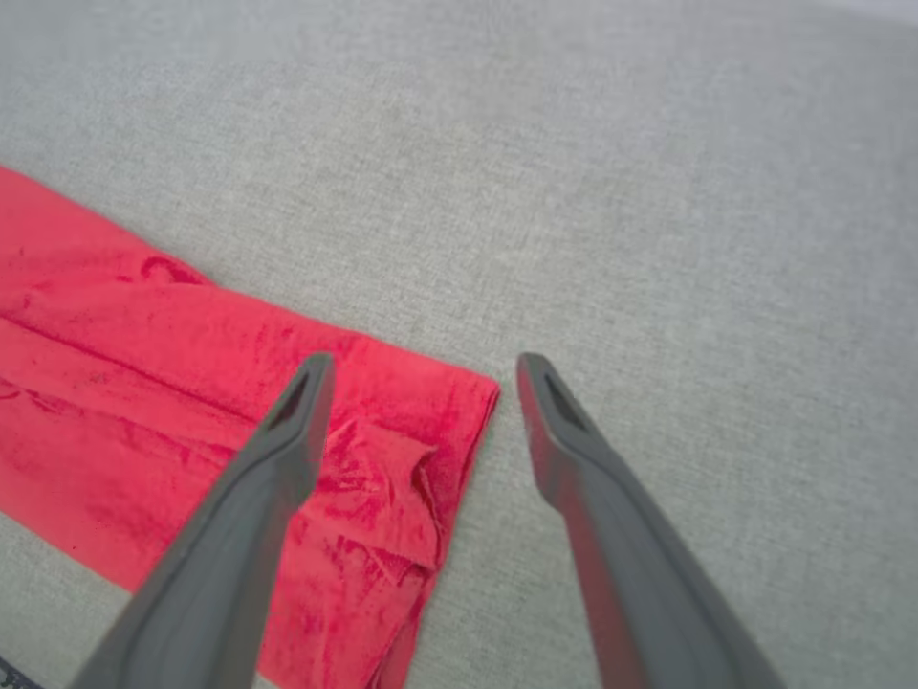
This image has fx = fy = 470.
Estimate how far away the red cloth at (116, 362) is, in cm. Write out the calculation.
Real size ≈ 13.5 cm
Edge pixels: (41, 535), (164, 255)
Apparent size = √((164 − 41)² + (535 − 255)²) = 306 px
Distance = focal length × real size ÷ apparent size = 470 × 13.5 ÷ 306 = 20.7 cm
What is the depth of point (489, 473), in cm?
18.4
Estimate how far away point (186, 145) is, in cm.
25.5
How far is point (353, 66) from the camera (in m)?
0.266
